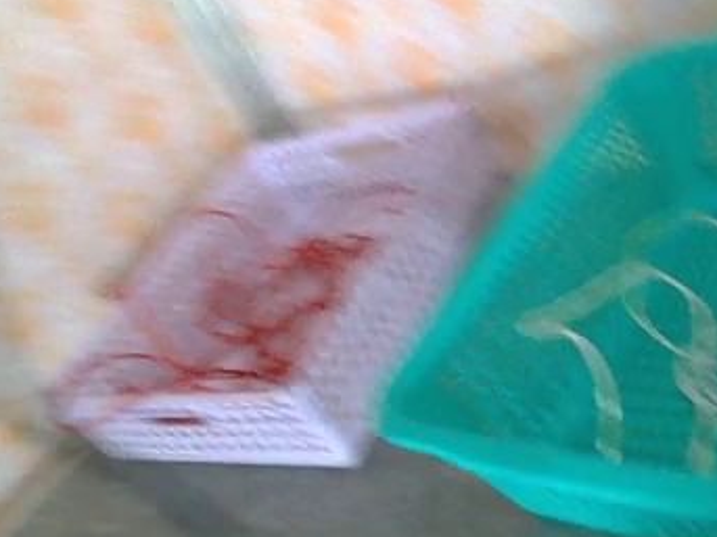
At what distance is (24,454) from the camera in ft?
2.501

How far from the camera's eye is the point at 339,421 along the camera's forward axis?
513 millimetres

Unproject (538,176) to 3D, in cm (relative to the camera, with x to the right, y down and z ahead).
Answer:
(10.8, -5.5, 48.9)

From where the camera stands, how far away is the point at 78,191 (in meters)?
0.795

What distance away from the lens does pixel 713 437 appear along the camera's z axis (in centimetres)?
39.7

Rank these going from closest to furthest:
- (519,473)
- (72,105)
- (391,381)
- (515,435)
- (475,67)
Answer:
(519,473), (391,381), (515,435), (475,67), (72,105)

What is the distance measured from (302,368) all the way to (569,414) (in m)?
0.160

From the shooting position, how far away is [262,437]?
0.534 meters

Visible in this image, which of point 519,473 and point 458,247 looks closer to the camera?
point 519,473

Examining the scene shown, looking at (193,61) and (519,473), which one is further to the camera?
(193,61)

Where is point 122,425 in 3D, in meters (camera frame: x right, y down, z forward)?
(-0.165, 0.112, 0.596)

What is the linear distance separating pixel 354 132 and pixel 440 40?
0.363ft

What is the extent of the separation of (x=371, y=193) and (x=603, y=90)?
0.300 meters

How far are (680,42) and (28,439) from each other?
0.637 m

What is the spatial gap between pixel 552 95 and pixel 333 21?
0.739ft

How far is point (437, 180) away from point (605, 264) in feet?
0.540

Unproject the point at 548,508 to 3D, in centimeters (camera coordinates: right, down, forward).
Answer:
(9.6, 12.1, 39.6)

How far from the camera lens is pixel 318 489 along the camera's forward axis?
524 millimetres

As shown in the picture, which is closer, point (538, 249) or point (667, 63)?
point (538, 249)

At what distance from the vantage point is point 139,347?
2.256 ft

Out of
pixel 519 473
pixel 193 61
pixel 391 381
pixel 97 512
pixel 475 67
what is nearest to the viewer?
pixel 519 473

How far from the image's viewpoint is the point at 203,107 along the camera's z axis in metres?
0.882

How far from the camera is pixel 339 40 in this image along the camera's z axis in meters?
0.799
